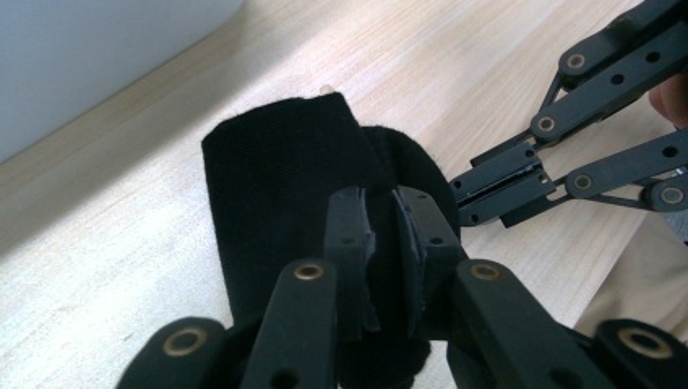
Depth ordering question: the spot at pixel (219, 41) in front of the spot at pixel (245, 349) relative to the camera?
nope
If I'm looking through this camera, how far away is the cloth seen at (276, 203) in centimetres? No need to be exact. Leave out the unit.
11
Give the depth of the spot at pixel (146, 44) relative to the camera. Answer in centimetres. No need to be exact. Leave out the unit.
12
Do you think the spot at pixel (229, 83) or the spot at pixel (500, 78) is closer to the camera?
spot at pixel (229, 83)
